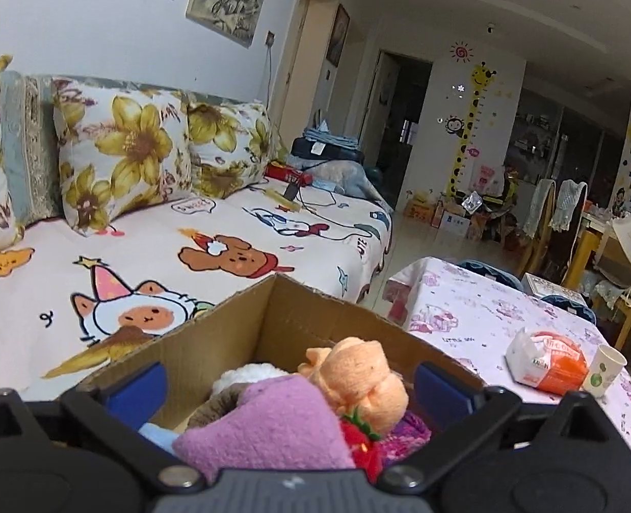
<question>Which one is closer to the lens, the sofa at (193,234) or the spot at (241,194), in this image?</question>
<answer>sofa at (193,234)</answer>
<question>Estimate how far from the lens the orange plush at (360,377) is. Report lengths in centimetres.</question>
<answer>20.7</answer>
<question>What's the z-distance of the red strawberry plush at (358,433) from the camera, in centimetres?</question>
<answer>18.1</answer>
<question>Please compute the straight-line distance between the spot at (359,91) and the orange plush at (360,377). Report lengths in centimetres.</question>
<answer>382.5</answer>
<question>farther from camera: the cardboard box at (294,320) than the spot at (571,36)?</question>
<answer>nope</answer>
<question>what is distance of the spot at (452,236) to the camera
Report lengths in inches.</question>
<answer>139.5</answer>
